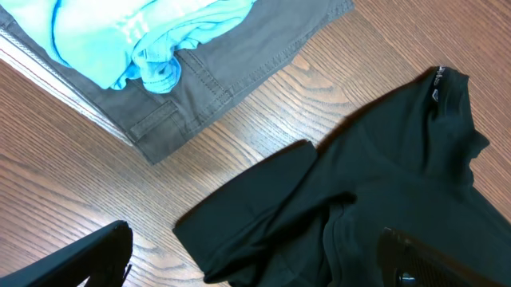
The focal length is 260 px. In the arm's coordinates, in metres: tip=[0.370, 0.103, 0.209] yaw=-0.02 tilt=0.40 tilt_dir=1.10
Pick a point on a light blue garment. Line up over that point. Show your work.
Light blue garment: pixel (114, 38)
Where the gripper would land: (222, 154)
Error right in the image ≈ -0.088 m
Error up in the image ≈ 0.104 m
Image right, in the arm's axes = (cos(yaw), sin(yaw)) = (cos(-0.02), sin(-0.02)) = (1.000, -0.020)
Image up, in the arm's axes = (-sin(yaw), cos(yaw)) = (0.020, 1.000)
Move = error right × image right + error up × image up = -0.088 × (1.000, -0.020) + 0.104 × (0.020, 1.000) = (-0.086, 0.106) m
Target = tip + move = (0.370, 0.103) + (-0.086, 0.106) = (0.284, 0.209) m
Length of the move = √((-0.086)² + 0.106²) = 0.136 m
Lined up before the move (within 0.02 m)? 0.136 ≥ 0.02, so no
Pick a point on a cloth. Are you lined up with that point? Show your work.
Cloth: pixel (284, 229)
Where the gripper would land: (222, 154)
Error right in the image ≈ 0.074 m
Error up in the image ≈ -0.092 m
Image right, in the arm's axes = (cos(yaw), sin(yaw)) = (cos(-0.02), sin(-0.02)) = (1.000, -0.020)
Image up, in the arm's axes = (-sin(yaw), cos(yaw)) = (0.020, 1.000)
Move = error right × image right + error up × image up = 0.074 × (1.000, -0.020) + (-0.092) × (0.020, 1.000) = (0.072, -0.093) m
Target = tip + move = (0.370, 0.103) + (0.072, -0.093) = (0.442, 0.010) m
Length of the move = √(0.072² + (-0.093)²) = 0.118 m
Lined up (within 0.02 m)? 0.118 ≥ 0.02, so no
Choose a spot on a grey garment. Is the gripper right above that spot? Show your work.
Grey garment: pixel (233, 63)
Where the gripper would land: (222, 154)
Error right in the image ≈ 0.007 m
Error up in the image ≈ 0.093 m
Image right, in the arm's axes = (cos(yaw), sin(yaw)) = (cos(-0.02), sin(-0.02)) = (1.000, -0.020)
Image up, in the arm's axes = (-sin(yaw), cos(yaw)) = (0.020, 1.000)
Move = error right × image right + error up × image up = 0.007 × (1.000, -0.020) + 0.093 × (0.020, 1.000) = (0.009, 0.093) m
Target = tip + move = (0.370, 0.103) + (0.009, 0.093) = (0.379, 0.196) m
Length of the move = √(0.009² + 0.093²) = 0.093 m
Lined up (within 0.02 m)? 0.093 ≥ 0.02, so no
